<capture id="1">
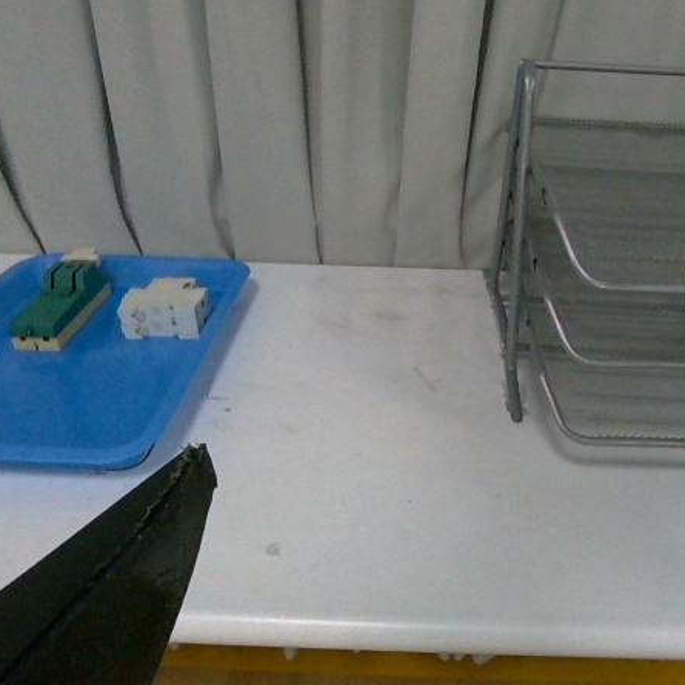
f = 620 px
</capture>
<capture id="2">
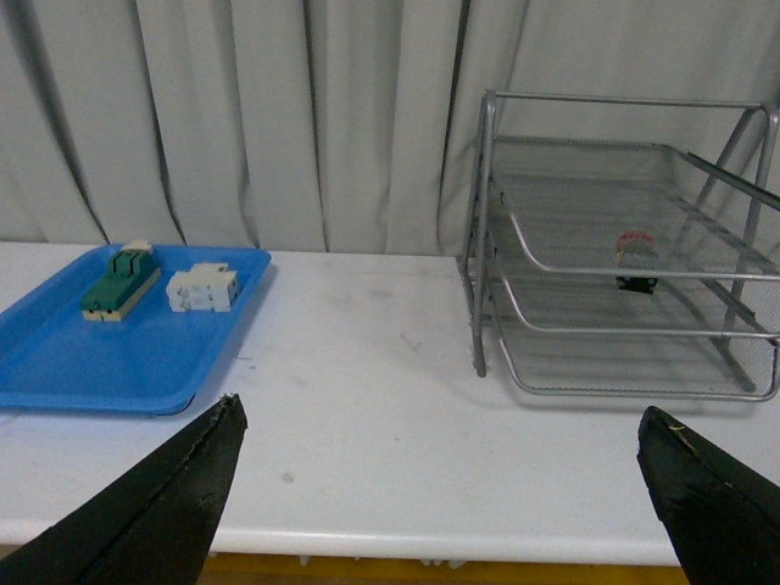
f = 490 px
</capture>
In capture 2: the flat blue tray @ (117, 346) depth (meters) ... 0.54
